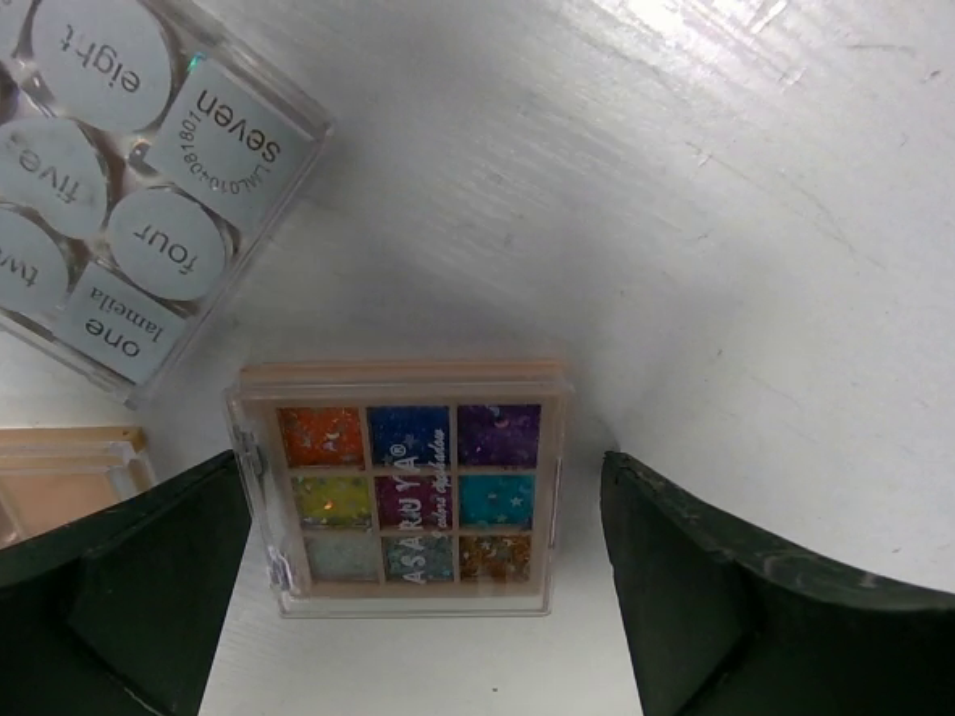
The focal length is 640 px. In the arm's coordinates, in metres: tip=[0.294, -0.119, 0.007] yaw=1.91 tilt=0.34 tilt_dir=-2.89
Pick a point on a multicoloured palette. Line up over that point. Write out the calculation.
Multicoloured palette: pixel (409, 485)
Spot straight below the gripper: (424, 465)
Error right in the picture ≈ -0.003 m
Error up in the picture ≈ 0.000 m
Picture right, in the arm's axes = (cos(yaw), sin(yaw)) = (cos(1.91), sin(1.91)) = (-0.333, 0.943)
Picture up, in the arm's axes = (-sin(yaw), cos(yaw)) = (-0.943, -0.333)
Move = error right × picture right + error up × picture up = -0.003 × (-0.333, 0.943) + 0.000 × (-0.943, -0.333) = (0.001, -0.003) m
Goal = tip + move = (0.294, -0.119) + (0.001, -0.003) = (0.295, -0.122) m
Length of the move = √(0.001² + (-0.003)²) = 0.003 m
Already lined up (within 0.02 m)? 0.003 < 0.02, so yes
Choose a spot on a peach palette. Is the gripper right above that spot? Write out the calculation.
Peach palette: pixel (21, 485)
Spot straight below the gripper: (424, 465)
Error right in the picture ≈ -0.094 m
Error up in the picture ≈ -0.001 m
Picture right, in the arm's axes = (cos(yaw), sin(yaw)) = (cos(1.91), sin(1.91)) = (-0.333, 0.943)
Picture up, in the arm's axes = (-sin(yaw), cos(yaw)) = (-0.943, -0.333)
Move = error right × picture right + error up × picture up = -0.094 × (-0.333, 0.943) + (-0.001) × (-0.943, -0.333) = (0.032, -0.088) m
Goal = tip + move = (0.294, -0.119) + (0.032, -0.088) = (0.326, -0.207) m
Length of the move = √(0.032² + (-0.088)²) = 0.094 m
Lined up (within 0.02 m)? 0.094 ≥ 0.02, so no
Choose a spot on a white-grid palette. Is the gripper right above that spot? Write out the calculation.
White-grid palette: pixel (88, 180)
Spot straight below the gripper: (424, 465)
Error right in the picture ≈ -0.053 m
Error up in the picture ≈ 0.069 m
Picture right, in the arm's axes = (cos(yaw), sin(yaw)) = (cos(1.91), sin(1.91)) = (-0.333, 0.943)
Picture up, in the arm's axes = (-sin(yaw), cos(yaw)) = (-0.943, -0.333)
Move = error right × picture right + error up × picture up = -0.053 × (-0.333, 0.943) + 0.069 × (-0.943, -0.333) = (-0.047, -0.073) m
Goal = tip + move = (0.294, -0.119) + (-0.047, -0.073) = (0.247, -0.192) m
Length of the move = √((-0.047)² + (-0.073)²) = 0.087 m
Lined up (within 0.02 m)? 0.087 ≥ 0.02, so no
